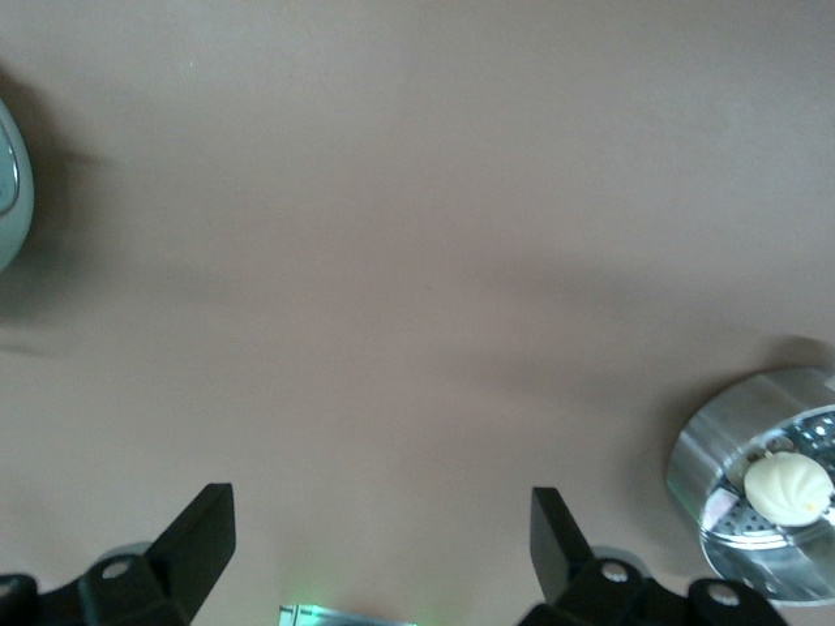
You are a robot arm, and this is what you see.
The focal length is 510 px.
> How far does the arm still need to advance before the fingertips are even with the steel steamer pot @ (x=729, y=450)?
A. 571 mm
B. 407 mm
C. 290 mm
C. 290 mm
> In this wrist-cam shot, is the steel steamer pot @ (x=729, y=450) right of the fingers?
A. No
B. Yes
B. Yes
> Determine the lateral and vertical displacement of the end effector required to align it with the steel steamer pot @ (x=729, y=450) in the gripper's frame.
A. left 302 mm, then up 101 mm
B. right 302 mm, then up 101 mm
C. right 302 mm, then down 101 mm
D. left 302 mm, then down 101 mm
C. right 302 mm, then down 101 mm
